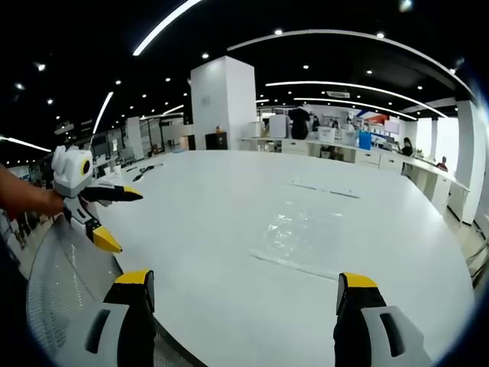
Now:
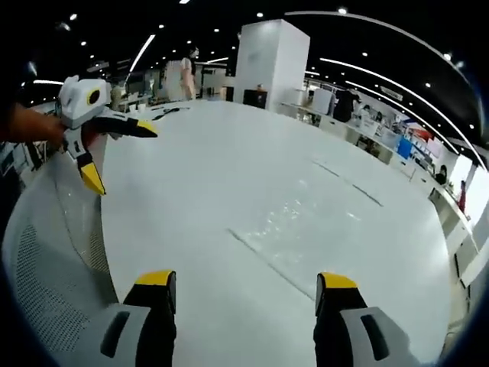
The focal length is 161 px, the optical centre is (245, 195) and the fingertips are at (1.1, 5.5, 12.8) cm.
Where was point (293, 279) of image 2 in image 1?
[314, 271]
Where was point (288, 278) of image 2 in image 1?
[310, 272]
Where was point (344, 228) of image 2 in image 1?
[336, 227]
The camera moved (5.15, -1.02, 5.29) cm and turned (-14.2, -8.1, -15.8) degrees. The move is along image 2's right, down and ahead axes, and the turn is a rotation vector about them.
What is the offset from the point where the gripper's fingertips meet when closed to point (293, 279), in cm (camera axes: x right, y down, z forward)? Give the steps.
Same point in image 1: (314, 271)
Lens distortion: too large to triangulate
Depth: about 18.4 cm
Right of the camera: about 6.4 cm
Down from the camera: about 11.0 cm
Offset = (right, down, depth) - fingertips = (6.4, 11.0, 18.4) - (1.1, 5.5, 12.8) = (5.3, 5.5, 5.6) cm
Between the fingers? no
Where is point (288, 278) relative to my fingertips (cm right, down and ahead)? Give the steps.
Same point in image 1: (310, 272)
Lens distortion: too large to triangulate
Depth: about 18.5 cm
Right of the camera: about 5.7 cm
Down from the camera: about 10.8 cm
Offset = (right, down, depth) - fingertips = (5.7, 10.8, 18.5) - (1.1, 5.5, 12.8) = (4.6, 5.3, 5.7) cm
Between the fingers? no
